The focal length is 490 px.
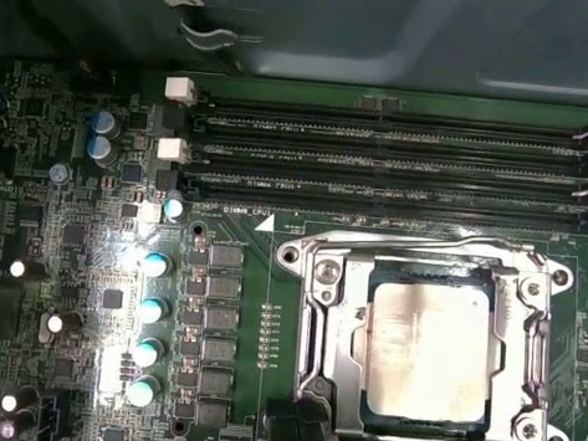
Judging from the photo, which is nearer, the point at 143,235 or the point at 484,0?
the point at 484,0

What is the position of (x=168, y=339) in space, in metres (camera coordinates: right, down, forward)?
(-0.043, 0.041, 0.165)

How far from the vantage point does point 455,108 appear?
0.598ft

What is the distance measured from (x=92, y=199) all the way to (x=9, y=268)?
1.47 inches

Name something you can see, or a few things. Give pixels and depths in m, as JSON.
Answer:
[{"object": "cpu", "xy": [428, 350], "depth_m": 0.163}, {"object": "motherboard", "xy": [93, 240], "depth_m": 0.168}]

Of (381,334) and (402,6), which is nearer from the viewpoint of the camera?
(402,6)

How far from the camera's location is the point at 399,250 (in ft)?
0.56

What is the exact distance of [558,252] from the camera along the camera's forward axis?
0.18 meters

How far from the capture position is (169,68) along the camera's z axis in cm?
17.9

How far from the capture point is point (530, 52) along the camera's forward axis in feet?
0.51

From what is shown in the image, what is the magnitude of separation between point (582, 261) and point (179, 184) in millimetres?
144

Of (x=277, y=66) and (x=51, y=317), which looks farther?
(x=277, y=66)

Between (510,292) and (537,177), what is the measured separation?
0.04 meters

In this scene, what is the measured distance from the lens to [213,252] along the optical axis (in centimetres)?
16.6

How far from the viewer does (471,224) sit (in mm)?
176

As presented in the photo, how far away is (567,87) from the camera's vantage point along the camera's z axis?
17.9 cm

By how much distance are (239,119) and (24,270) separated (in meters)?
0.09

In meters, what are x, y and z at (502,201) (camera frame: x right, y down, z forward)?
(0.074, -0.007, 0.178)
